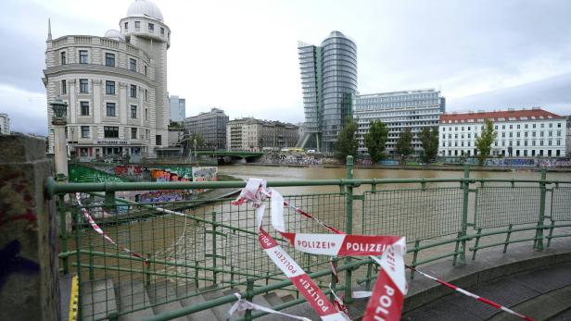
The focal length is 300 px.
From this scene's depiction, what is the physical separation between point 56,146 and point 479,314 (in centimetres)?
1344

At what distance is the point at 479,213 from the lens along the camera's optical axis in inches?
166

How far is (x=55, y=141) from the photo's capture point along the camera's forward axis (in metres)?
11.2

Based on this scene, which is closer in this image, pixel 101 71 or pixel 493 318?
pixel 493 318

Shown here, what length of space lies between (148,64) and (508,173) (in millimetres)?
57811

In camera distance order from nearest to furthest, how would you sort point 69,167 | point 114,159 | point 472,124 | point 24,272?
1. point 24,272
2. point 69,167
3. point 114,159
4. point 472,124

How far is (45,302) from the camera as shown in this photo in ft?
4.02

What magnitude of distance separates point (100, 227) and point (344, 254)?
2046 millimetres

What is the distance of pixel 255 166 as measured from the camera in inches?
2628

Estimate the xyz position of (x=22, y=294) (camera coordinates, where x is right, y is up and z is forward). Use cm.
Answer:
(-104, -53, 117)

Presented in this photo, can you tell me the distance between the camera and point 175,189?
197cm

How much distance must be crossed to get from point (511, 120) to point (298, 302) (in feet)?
300

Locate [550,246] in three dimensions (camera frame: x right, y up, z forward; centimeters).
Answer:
(439, -143, 492)

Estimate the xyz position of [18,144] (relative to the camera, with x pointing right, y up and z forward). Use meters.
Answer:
(-1.06, 0.06, 1.17)

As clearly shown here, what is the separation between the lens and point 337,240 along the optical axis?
177 cm

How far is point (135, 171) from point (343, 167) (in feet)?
137

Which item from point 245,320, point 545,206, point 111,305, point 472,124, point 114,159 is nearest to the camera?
point 245,320

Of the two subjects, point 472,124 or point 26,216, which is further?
point 472,124

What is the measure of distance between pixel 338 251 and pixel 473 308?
2406 mm

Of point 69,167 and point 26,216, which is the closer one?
point 26,216

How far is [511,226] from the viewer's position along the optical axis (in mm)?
4211

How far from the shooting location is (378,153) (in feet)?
200

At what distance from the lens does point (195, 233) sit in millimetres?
3230
